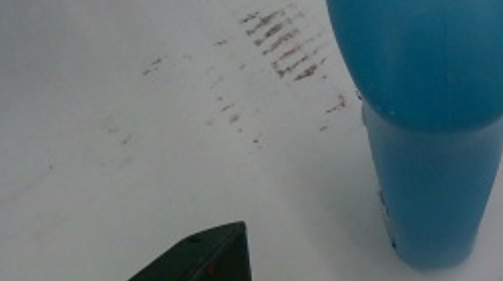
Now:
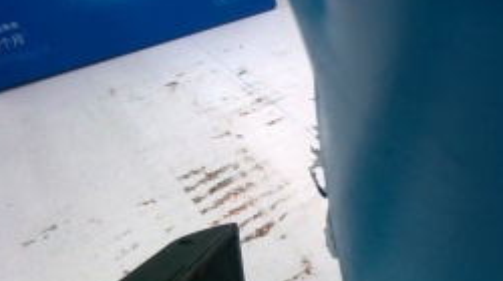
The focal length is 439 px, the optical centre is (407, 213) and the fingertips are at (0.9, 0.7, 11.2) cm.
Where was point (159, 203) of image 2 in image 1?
[230, 44]
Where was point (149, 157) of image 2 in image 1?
out of view
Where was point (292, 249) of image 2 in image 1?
[332, 87]
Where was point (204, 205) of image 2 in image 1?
[263, 48]
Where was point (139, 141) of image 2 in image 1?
out of view
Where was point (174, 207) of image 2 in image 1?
[241, 48]
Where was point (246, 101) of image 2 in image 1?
out of view
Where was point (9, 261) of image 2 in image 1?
[135, 88]
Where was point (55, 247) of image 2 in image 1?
[165, 77]
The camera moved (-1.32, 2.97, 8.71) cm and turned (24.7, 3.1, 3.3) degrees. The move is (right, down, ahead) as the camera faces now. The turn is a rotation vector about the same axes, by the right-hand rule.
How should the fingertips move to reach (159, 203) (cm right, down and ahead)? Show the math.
Match in image 1: (230, 44)
Lens distortion: small
With the camera's turn undone = (230, 44) rotated by (-24.7, -3.1, -3.3) degrees = (210, 250)
Disparity in x = 210 - 159 = 51 px
Pixels from centre = 210 - 407 = -197 px
Depth = (focal length × move right - pixels from centre × move ahead) / disparity = (439 × (-1.32) - (-197) × 8.71) / 51 = (-579.48 - (-1715.87)) / 51 = 1136.39 / 51 = 22.3 cm
Right of the camera = (x - centre x) × depth / focal length = (159 - 407) × 22.3 / 439 = -12.6 cm
Down from the camera = (y - centre y) × depth / focal length = (203 - 213) × 22.3 / 439 = -0.5 cm
Offset = (right, down, depth) - fingertips = (-12.6, -0.5, 22.3) - (0.9, 0.7, 11.2) = (-13.5, -1.2, 11.1) cm
If I closed now, would that point be between the fingertips? no
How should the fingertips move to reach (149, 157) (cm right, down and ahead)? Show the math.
Match in image 1: out of view, so can't triangulate
Depth by eye ≈ 25.1 cm
Right of the camera ≈ -14.9 cm
Down from the camera ≈ -3.3 cm
Offset = (right, down, depth) - fingertips = (-14.9, -3.3, 25.1) - (0.9, 0.7, 11.2) = (-15.8, -4.0, 13.9) cm
If I closed now, would that point be between the fingertips? no
